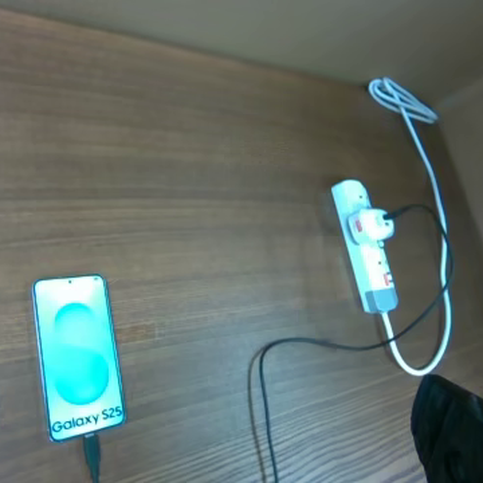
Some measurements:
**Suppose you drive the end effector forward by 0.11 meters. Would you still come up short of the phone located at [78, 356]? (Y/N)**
Y

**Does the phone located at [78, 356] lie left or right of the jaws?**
For the phone located at [78, 356], it's left.

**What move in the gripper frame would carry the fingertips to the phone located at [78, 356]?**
It's 0.122 meters to the left, 0.202 meters down and 0.247 meters forward.

